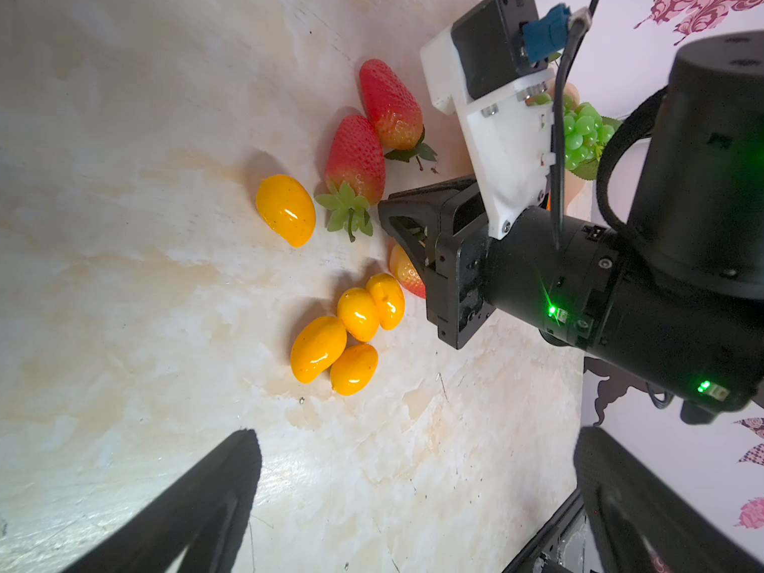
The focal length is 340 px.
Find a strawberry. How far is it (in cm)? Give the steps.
Location: (354, 177)
Edges: (340, 229), (369, 121)
Size in pixels = √((369 - 340)² + (229 - 121)²) = 112 px
Physical size ≈ 7.0 cm
Depth = focal length × physical size / size in pixels = 340 × 7.0 / 112 = 21.2 cm
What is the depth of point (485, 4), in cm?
13.2
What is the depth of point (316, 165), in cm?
21.4
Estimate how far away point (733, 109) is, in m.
0.086
